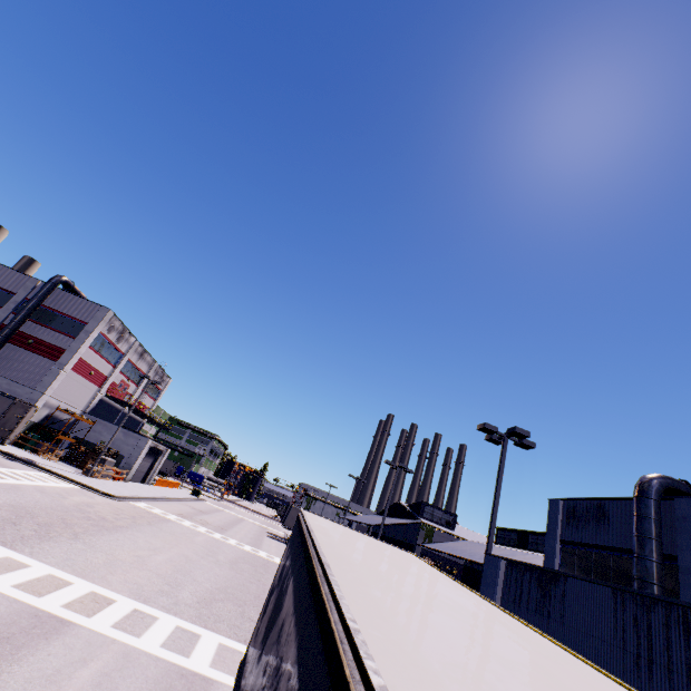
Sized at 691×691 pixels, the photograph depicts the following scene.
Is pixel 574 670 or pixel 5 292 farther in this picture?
pixel 5 292

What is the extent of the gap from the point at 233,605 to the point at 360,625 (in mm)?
16818

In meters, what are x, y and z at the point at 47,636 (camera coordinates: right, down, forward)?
(-6.59, 6.44, 7.97)

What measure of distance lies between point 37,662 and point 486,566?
12.8 m

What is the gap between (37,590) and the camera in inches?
385

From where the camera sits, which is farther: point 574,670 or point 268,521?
point 268,521

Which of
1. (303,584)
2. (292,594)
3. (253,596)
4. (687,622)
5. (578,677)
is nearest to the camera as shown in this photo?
(578,677)

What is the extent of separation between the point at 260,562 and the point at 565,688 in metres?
29.4

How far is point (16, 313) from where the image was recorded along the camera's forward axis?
36.2 metres

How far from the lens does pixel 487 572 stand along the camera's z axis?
12.9 metres

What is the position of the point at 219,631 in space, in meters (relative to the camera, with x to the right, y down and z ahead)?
(-4.17, 9.43, 11.89)

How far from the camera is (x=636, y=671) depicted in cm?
742

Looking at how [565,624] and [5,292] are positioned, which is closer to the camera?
[565,624]

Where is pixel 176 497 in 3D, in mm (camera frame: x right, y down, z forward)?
(-21189, 19096, 45031)

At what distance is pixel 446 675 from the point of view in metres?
1.61

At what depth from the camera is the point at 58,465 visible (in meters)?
31.7

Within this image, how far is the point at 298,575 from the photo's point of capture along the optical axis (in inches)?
159

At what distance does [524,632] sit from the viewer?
3636 millimetres

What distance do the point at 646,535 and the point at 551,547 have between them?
23.3ft

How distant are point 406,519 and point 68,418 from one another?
1615 inches

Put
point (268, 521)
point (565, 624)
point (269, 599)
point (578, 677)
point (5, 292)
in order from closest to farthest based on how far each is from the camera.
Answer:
point (578, 677) < point (269, 599) < point (565, 624) < point (5, 292) < point (268, 521)

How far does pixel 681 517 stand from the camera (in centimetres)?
1508

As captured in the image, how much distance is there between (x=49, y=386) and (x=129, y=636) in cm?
3358
